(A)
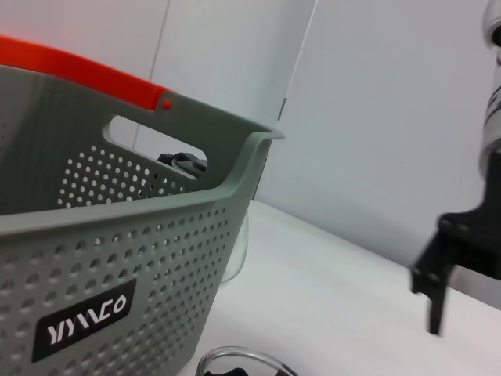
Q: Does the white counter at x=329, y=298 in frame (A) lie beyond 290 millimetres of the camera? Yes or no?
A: yes
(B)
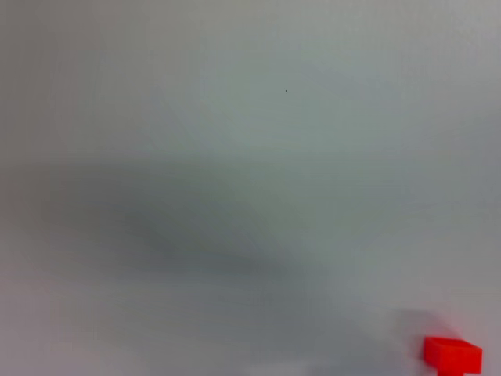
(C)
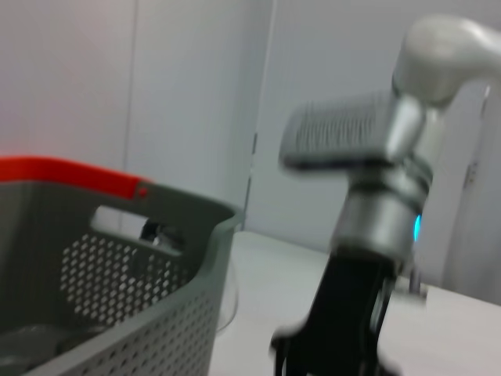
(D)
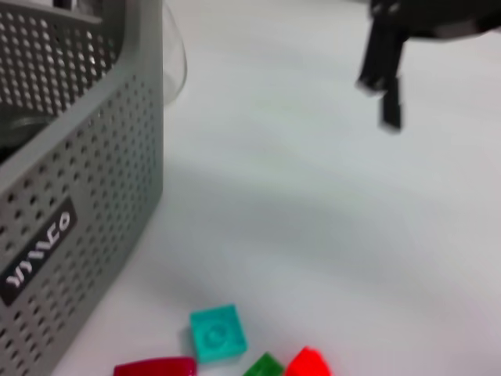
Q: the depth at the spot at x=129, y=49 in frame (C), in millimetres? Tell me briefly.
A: The camera is 580 millimetres from the spot at x=129, y=49 in frame (C).
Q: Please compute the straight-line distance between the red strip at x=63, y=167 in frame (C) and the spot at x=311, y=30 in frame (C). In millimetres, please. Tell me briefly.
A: Around 572 millimetres, point to point.
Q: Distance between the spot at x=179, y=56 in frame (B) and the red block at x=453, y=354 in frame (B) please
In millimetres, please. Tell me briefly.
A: ~156 millimetres
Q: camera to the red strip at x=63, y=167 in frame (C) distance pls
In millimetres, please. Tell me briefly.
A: The depth is 481 millimetres.
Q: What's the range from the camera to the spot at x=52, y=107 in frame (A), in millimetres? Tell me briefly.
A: It's about 434 millimetres away.
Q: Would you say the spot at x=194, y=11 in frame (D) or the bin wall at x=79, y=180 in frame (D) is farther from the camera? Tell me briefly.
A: That would be the spot at x=194, y=11 in frame (D).
